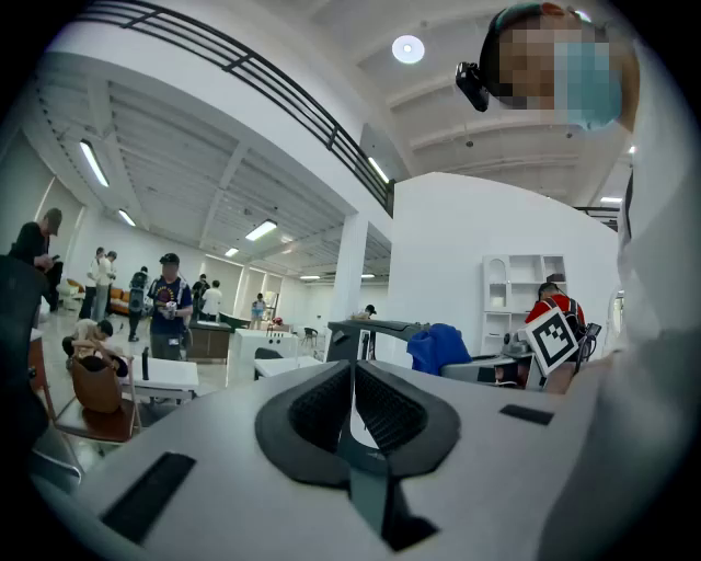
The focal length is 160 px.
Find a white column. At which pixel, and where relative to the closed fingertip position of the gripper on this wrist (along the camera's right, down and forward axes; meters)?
(347,275), offset (-0.042, -0.096, 1.751)

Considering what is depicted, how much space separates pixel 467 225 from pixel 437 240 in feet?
1.622

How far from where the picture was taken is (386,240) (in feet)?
8.771

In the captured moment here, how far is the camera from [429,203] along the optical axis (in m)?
2.478

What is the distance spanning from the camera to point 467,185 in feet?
6.999

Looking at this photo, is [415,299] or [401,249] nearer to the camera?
[415,299]

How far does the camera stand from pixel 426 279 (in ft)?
7.373

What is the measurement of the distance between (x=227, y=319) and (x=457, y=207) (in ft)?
21.120

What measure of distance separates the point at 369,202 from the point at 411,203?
38.80 inches

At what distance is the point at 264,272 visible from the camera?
5353 millimetres

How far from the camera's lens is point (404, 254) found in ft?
8.358

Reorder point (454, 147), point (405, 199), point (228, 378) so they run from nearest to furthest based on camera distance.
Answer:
point (228, 378) < point (405, 199) < point (454, 147)

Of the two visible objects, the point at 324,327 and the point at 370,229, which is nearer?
the point at 370,229

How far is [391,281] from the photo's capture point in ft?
8.458

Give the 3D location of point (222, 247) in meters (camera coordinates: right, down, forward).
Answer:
(-3.896, -0.985, 4.262)

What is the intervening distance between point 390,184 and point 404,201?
655 millimetres

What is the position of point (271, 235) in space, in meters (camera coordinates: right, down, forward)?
(-1.863, -1.039, 3.582)

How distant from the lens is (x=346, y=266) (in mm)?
1903
